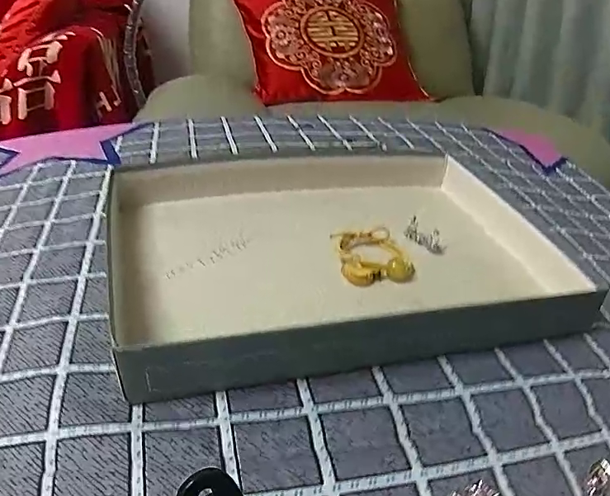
How far do you reckon the point at (470,371) is from the point at (427,315)? Use cm.
Answer:
4.4 centimeters
Less than 30 centimeters from the camera: is that where the point at (357,169) is?
Answer:
no
So how far away from us is the point at (470,371) in this picture? Use cm.
Answer:
25.4 centimeters
The point at (290,200) — depth? Use cm.
Answer:
40.2 centimeters
The point at (357,169) from the point at (562,427), distance? Use cm.
Answer:
26.9 centimeters
Pick the nearer of the point at (565,452) and the point at (85,222).
Answer:
the point at (565,452)
